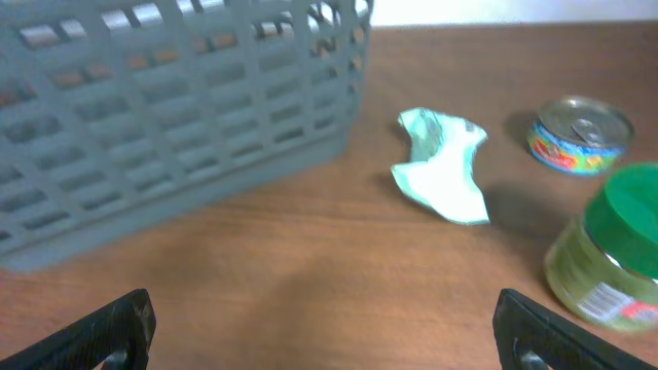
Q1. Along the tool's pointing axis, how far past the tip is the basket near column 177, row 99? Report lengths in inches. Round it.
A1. Roughly 6 inches

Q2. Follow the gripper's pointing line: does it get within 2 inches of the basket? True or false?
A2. False

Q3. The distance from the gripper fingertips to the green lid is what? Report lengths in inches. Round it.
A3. Roughly 7 inches

